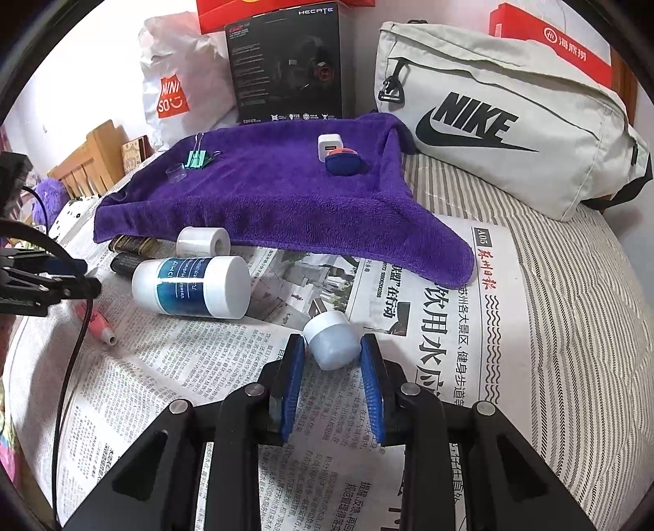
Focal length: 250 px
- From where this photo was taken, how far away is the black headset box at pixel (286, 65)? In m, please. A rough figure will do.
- It's about 0.30 metres away.
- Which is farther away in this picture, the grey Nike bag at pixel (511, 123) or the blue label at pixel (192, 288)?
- The grey Nike bag, by depth.
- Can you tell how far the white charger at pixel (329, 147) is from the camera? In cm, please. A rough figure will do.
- Maybe 25 centimetres.
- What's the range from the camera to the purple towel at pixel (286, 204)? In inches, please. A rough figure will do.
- 6 inches, roughly.
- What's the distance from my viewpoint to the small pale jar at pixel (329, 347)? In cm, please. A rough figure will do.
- Depth: 11 centimetres.
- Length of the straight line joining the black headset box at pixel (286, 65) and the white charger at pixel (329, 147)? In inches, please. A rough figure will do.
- I get 9 inches.
